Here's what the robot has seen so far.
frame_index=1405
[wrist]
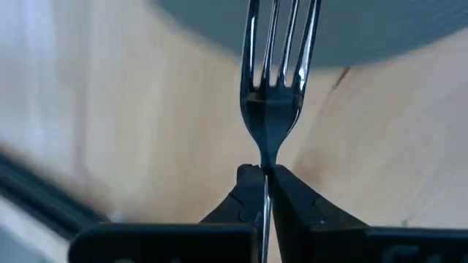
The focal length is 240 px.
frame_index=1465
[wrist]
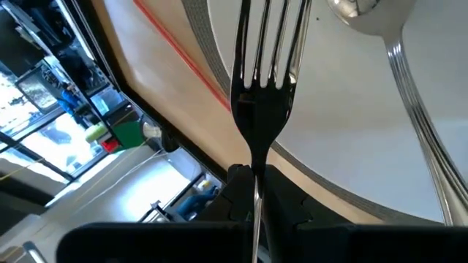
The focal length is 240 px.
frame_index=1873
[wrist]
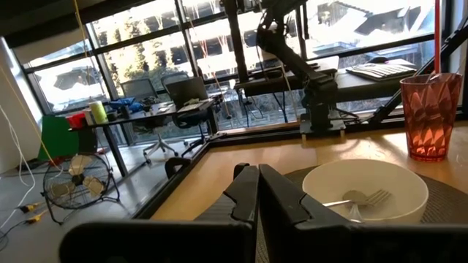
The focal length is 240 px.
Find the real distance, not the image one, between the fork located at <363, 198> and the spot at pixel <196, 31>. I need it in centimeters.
330.2
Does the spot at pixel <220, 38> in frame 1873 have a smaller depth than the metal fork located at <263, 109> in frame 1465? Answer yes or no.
No
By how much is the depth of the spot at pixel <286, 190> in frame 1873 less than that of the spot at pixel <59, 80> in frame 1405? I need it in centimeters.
18.4
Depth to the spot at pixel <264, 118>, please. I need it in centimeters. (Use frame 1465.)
9.7
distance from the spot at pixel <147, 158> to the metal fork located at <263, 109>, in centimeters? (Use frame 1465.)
419.5
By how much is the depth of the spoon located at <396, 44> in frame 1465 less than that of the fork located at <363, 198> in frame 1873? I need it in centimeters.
25.2
